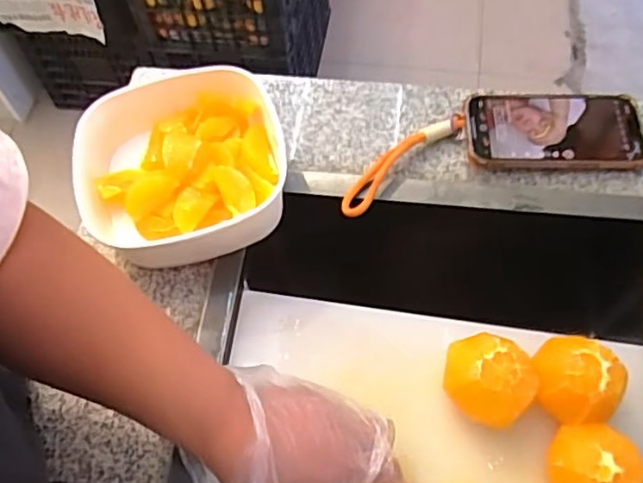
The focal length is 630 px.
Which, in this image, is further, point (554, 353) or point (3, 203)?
point (554, 353)

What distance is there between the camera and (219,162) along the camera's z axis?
0.51 m

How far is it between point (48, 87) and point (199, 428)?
1454 mm

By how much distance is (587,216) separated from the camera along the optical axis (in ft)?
1.68

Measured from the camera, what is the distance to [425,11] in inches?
75.80

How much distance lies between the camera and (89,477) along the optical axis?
0.44 m

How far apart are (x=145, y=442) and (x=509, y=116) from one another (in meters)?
0.40

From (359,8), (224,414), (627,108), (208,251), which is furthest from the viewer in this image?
(359,8)

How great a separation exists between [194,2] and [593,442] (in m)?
1.10

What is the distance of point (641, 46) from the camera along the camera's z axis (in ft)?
6.04

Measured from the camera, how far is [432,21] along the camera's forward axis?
1934 millimetres

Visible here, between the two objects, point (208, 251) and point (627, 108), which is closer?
point (208, 251)

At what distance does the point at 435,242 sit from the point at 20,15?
1202 millimetres

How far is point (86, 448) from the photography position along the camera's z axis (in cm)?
44.8

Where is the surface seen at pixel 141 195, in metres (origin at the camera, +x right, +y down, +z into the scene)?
(-0.144, -0.037, 0.501)

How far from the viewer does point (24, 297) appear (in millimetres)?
329

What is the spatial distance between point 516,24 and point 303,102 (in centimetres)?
148.5

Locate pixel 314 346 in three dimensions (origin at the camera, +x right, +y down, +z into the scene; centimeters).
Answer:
(-0.6, 8.3, 49.4)

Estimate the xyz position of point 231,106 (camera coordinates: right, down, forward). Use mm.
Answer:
(-78, -116, 539)

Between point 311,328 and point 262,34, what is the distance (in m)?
0.94

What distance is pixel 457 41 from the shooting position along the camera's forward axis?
6.342 feet

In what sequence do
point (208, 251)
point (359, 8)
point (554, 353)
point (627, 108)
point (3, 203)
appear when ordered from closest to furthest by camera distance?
point (3, 203), point (554, 353), point (208, 251), point (627, 108), point (359, 8)
